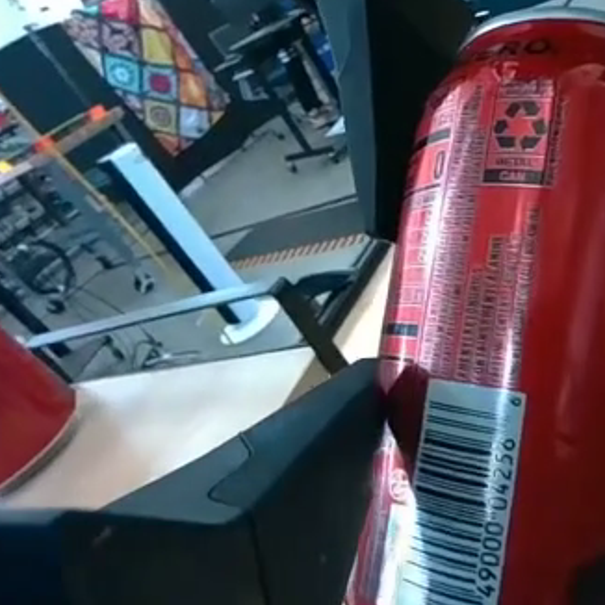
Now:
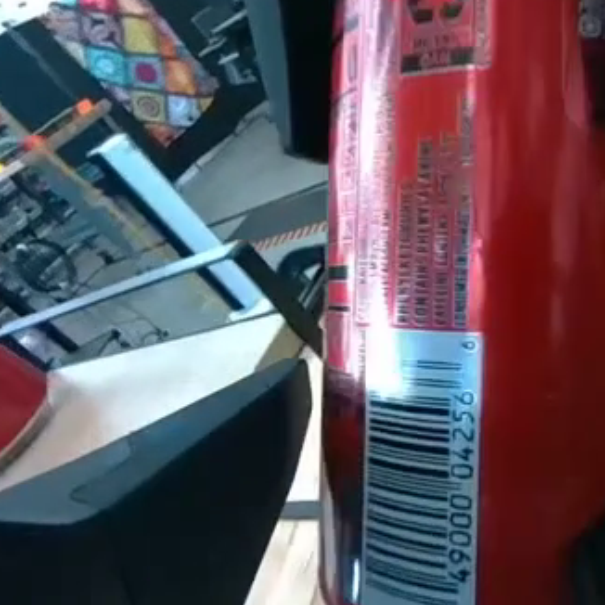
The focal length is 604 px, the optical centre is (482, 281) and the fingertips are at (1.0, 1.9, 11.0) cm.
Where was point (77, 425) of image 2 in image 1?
[102, 440]
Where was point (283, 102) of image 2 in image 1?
[369, 189]
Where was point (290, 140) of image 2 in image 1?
[373, 221]
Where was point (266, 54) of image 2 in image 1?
[358, 149]
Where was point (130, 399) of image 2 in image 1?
[157, 417]
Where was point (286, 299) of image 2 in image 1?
[314, 330]
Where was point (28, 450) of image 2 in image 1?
[53, 462]
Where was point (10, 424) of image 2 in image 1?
[40, 435]
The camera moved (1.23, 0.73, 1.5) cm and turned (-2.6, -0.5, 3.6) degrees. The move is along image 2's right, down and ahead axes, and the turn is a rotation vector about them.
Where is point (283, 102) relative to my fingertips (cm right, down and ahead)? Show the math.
In image 1: (369, 189)
Lens distortion: small
With the camera's turn undone = (369, 189) rotated by (2.6, 0.5, -3.6) degrees = (367, 168)
Shift in x = 367 − 283 = 84 px
Pixels from centre = 367 − 482 = -115 px
Depth = (focal length × move right − pixels from centre × move ahead) / shift = (604 × 1.23 − (-115) × 1.5) / 84 = (742.92 − (-172.5)) / 84 = 915.42 / 84 = 10.9 cm
Right of the camera = (x − centre x) × depth / focal length = (283 − 482) × 10.9 / 604 = -3.6 cm
Down from the camera = (y − centre y) × depth / focal length = (102 − 281) × 10.9 / 604 = -3.2 cm
From the fingertips = (right, down, depth) − fingertips = (-3.6, -3.2, 10.9) − (1.0, 1.9, 11.0) = (-4.6, -5.1, -0.1) cm
Between the fingers? no
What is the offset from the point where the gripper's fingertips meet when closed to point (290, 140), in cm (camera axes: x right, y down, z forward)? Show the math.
In image 1: (373, 221)
Lens distortion: small
With the camera's turn undone = (373, 221) rotated by (2.6, 0.5, -3.6) degrees = (373, 200)
Shift in x = 373 − 290 = 83 px
Pixels from centre = 373 − 482 = -109 px
Depth = (focal length × move right − pixels from centre × move ahead) / shift = (604 × 1.23 − (-109) × 1.5) / 83 = (742.92 − (-163.5)) / 83 = 906.42 / 83 = 10.9 cm
Right of the camera = (x − centre x) × depth / focal length = (290 − 482) × 10.9 / 604 = -3.5 cm
Down from the camera = (y − centre y) × depth / focal length = (140 − 281) × 10.9 / 604 = -2.5 cm
From the fingertips = (right, down, depth) − fingertips = (-3.5, -2.5, 10.9) − (1.0, 1.9, 11.0) = (-4.5, -4.4, -0.1) cm
Between the fingers? no
